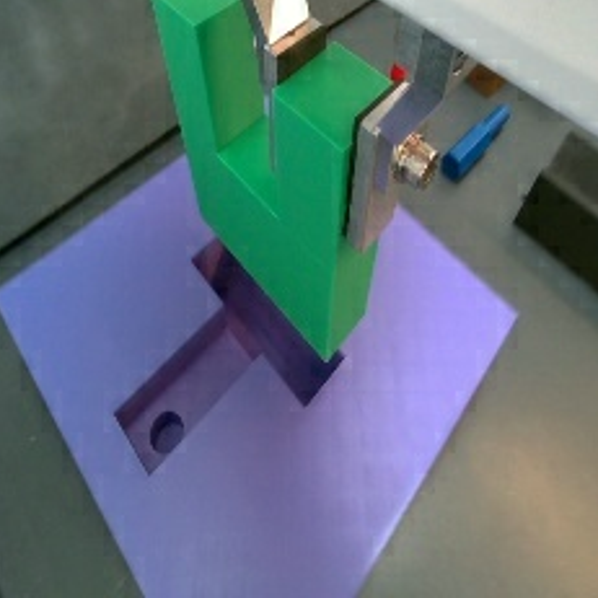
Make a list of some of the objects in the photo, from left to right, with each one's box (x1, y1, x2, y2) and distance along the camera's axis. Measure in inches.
- blue plastic peg: [440, 104, 510, 181]; 15.2 in
- orange block: [469, 65, 507, 98]; 17.5 in

